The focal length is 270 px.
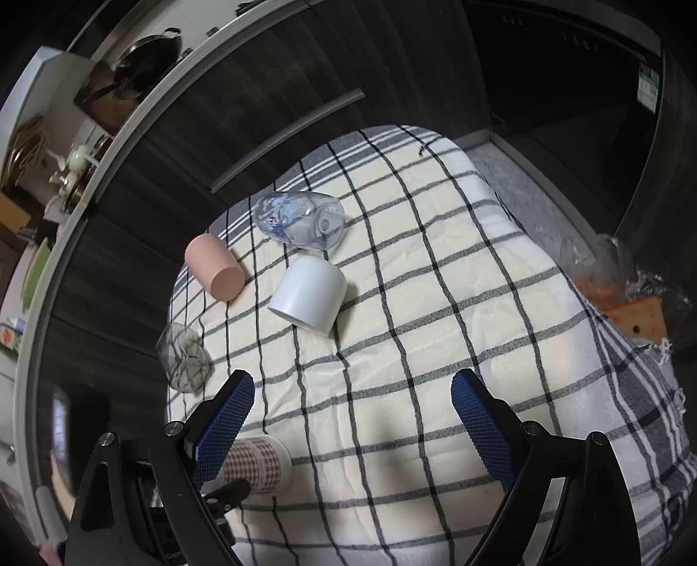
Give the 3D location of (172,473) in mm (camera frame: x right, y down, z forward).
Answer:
(-49, 47, 49)

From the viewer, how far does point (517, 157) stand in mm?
741

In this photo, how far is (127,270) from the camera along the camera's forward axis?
28.56 inches

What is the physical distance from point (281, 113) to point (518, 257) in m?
0.750

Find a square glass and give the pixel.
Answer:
(185, 363)

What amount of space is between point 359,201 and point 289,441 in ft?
0.997

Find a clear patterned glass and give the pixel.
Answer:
(301,220)

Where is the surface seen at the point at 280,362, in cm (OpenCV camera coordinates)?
(-8.3, 7.3, 29.5)

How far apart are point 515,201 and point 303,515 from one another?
990 millimetres

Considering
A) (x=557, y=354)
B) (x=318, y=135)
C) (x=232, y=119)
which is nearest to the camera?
(x=557, y=354)

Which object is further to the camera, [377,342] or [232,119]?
[232,119]

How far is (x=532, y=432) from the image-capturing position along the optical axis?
0.062 meters

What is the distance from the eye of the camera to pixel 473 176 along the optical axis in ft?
0.919

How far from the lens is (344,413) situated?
9.45 inches

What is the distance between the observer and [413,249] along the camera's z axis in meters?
0.278

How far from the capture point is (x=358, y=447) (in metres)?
0.221

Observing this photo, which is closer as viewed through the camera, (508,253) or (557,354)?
(557,354)

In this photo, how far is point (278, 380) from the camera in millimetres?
287

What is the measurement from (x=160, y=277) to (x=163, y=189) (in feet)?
1.207
